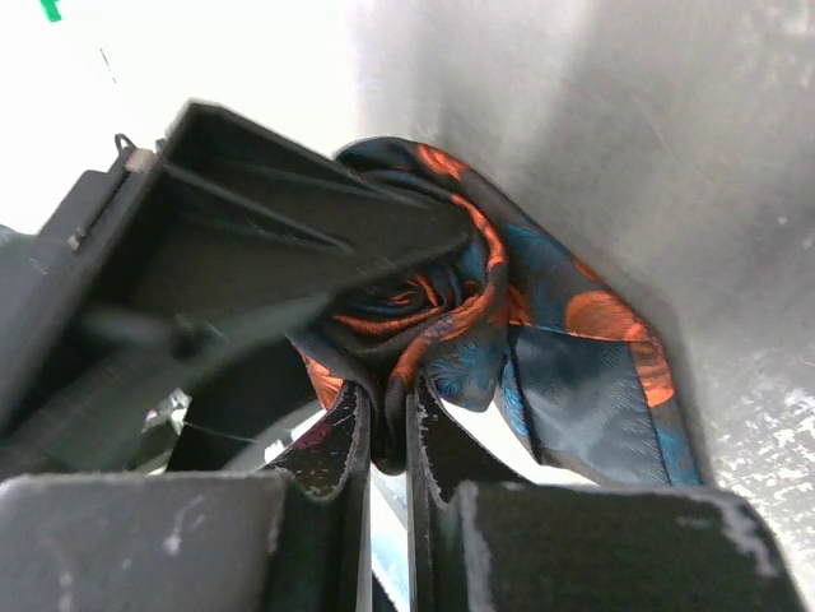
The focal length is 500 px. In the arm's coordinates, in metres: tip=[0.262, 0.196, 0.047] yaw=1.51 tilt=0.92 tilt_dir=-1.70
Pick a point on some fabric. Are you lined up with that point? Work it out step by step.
Fabric: pixel (511, 321)
Spot straight below the gripper: (488, 320)
Offset right in the image ≈ 0.011 m
Offset up in the image ≈ 0.014 m
Image right, in the arm's axes = (cos(yaw), sin(yaw)) = (cos(1.51), sin(1.51)) = (0.061, 0.998)
Image up, in the arm's axes = (-sin(yaw), cos(yaw)) = (-0.998, 0.061)
Move = offset right * image right + offset up * image up = 0.011 * (0.061, 0.998) + 0.014 * (-0.998, 0.061) = (-0.013, 0.012) m
Target = tip + move = (0.262, 0.196) + (-0.013, 0.012) = (0.249, 0.208) m
Length of the move = sqrt((-0.013)^2 + 0.012^2) = 0.018 m
Lined up (within 0.02 m)? 0.018 < 0.02, so yes
